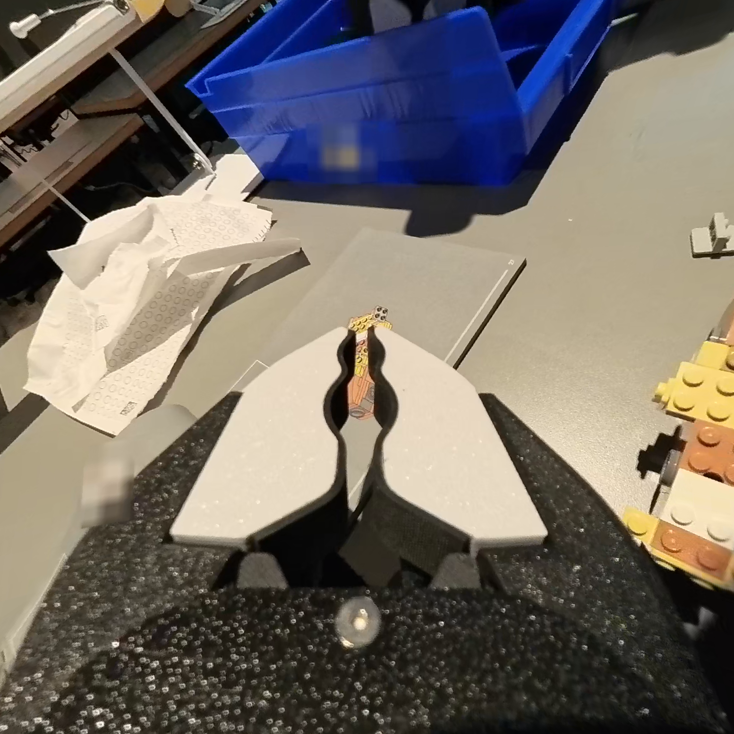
| the blue bin seen at (375,106) distance from lens | 24.8cm |
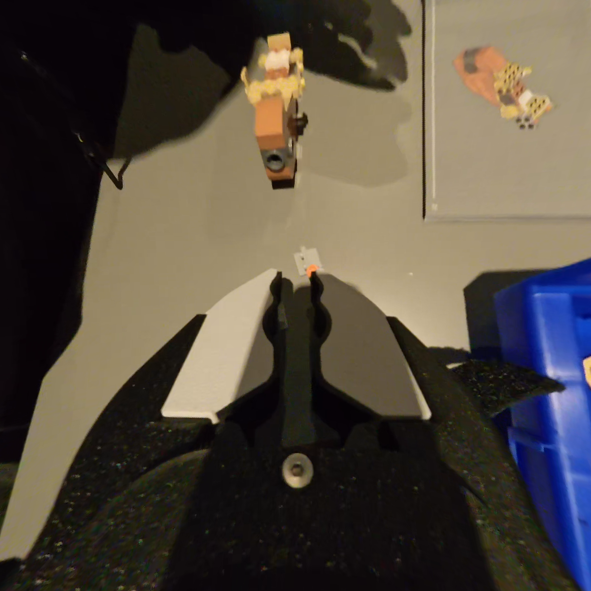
| the instruction sheet seen at (506,149) distance from lens | 16.5cm |
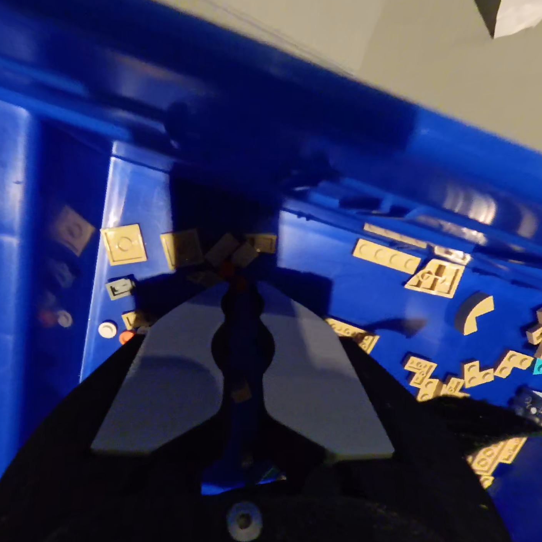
| pixel (45,285) distance from lens | 9.7cm |
